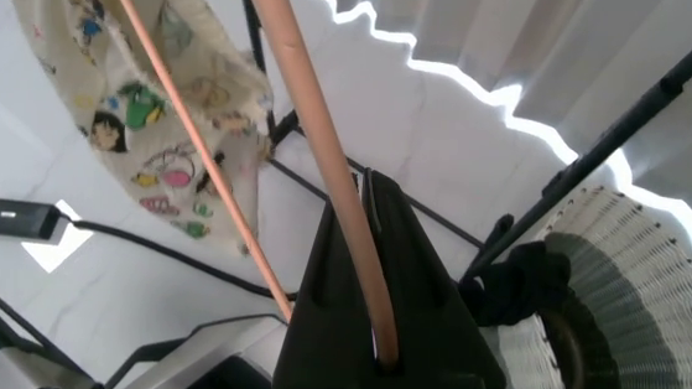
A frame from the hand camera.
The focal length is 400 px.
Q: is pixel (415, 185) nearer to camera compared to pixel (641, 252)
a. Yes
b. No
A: b.
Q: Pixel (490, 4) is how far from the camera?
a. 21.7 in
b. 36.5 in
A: b.
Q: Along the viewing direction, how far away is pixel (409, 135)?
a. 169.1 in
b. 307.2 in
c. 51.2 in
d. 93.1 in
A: c.
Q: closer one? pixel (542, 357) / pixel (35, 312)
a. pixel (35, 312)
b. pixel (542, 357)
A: b.
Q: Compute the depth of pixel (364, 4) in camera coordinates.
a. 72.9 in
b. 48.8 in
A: b.
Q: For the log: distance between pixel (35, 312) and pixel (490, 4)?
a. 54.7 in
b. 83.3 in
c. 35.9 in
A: a.
